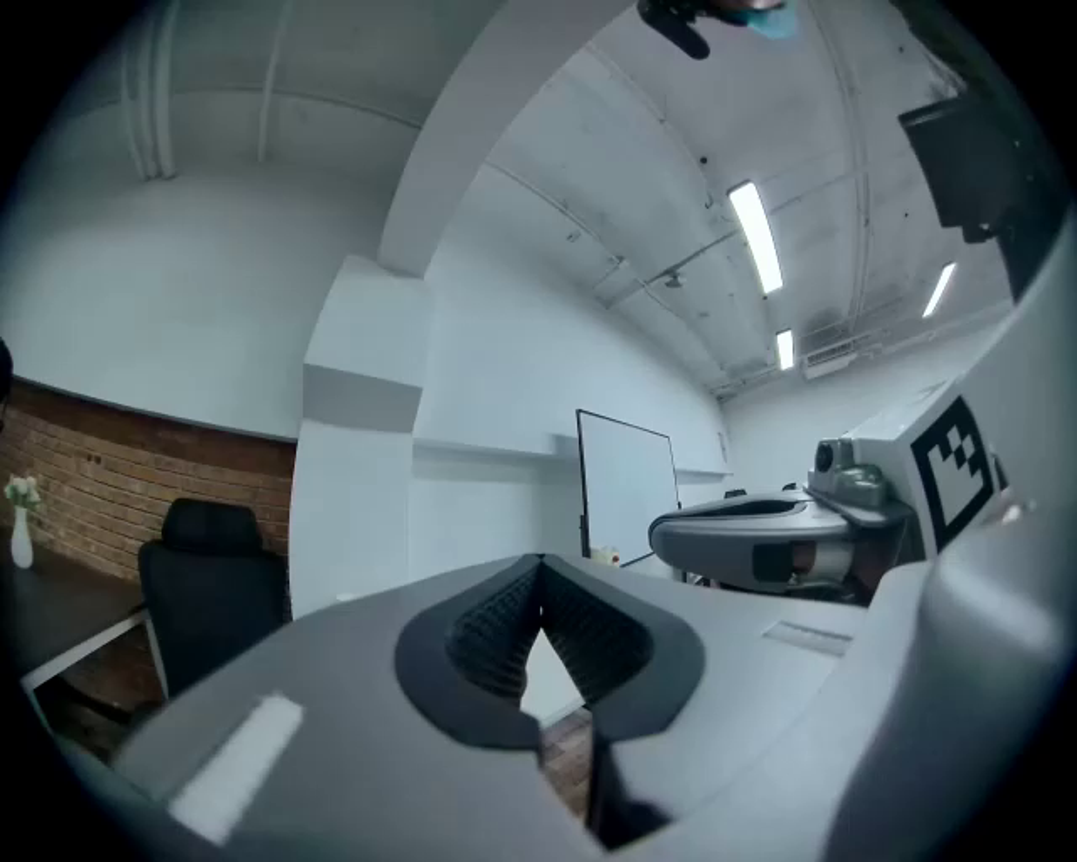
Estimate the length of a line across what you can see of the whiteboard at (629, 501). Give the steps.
Actual size ≈ 86.5 cm
Edge pixels: (625, 422), (632, 559)
Apparent size = √((632 - 625)² + (559 - 422)²) = 137 px
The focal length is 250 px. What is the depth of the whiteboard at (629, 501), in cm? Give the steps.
Depth = focal length × actual size / apparent size = 250 × 86.5 / 137 = 157.8 cm
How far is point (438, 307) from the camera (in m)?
1.177
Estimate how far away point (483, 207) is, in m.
1.467
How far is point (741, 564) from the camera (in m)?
0.095
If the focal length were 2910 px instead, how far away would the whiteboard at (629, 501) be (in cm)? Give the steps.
Depth = focal length × actual size / apparent size = 2910 × 86.5 / 137 = 1837.3 cm
